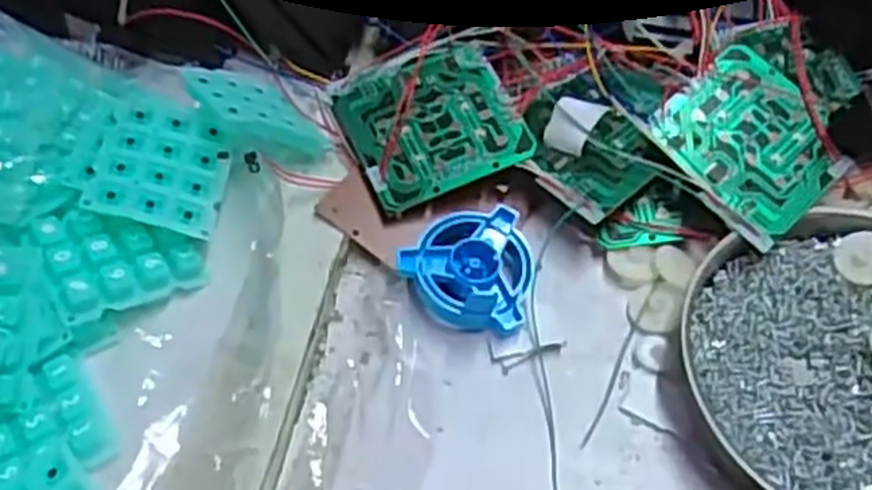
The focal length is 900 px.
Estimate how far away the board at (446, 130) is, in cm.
39.9
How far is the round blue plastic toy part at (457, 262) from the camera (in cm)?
36.9
